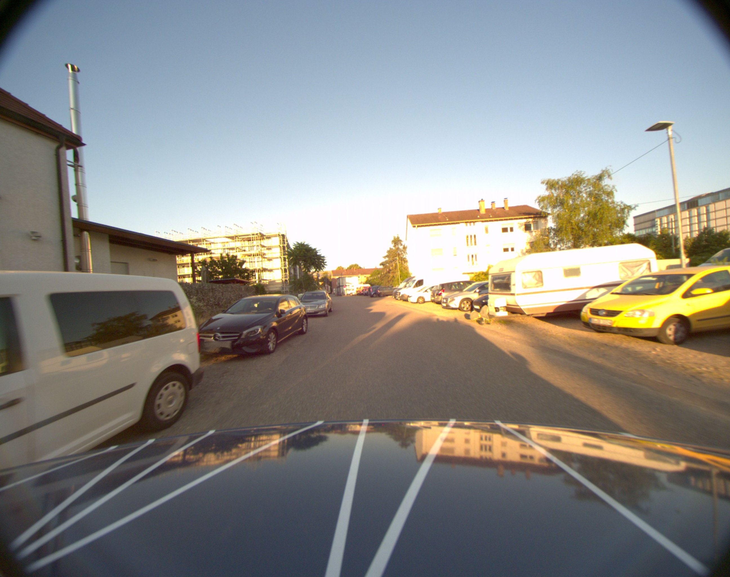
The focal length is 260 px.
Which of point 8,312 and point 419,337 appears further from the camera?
point 419,337

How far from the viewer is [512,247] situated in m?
38.4

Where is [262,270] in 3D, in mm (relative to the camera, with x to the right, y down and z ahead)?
(-19090, -3766, 47148)

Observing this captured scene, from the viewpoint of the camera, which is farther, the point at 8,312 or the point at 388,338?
the point at 388,338

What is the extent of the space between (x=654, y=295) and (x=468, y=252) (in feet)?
103

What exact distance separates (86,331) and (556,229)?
35.6 metres

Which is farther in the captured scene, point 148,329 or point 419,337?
point 419,337

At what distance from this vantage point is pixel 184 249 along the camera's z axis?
11.1m

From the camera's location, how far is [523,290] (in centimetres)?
849

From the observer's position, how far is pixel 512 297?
8.65 metres

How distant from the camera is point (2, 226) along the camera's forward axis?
623 cm

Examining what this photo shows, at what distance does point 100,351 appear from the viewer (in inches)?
95.3

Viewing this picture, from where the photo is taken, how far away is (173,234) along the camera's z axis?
45.3m

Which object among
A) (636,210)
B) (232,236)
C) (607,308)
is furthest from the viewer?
(232,236)

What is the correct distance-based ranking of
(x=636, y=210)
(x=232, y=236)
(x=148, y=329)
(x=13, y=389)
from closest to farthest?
(x=13, y=389)
(x=148, y=329)
(x=636, y=210)
(x=232, y=236)

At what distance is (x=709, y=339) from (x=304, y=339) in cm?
1038

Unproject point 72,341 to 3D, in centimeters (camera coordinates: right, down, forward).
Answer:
(-247, 42, 215)

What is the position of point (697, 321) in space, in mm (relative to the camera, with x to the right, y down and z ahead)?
(6799, 625, 5272)

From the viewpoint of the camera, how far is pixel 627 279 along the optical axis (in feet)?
27.5

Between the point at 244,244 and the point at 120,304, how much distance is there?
4974 centimetres

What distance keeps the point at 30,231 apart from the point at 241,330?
640cm

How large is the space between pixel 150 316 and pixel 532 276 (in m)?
9.69

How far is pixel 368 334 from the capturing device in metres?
9.17
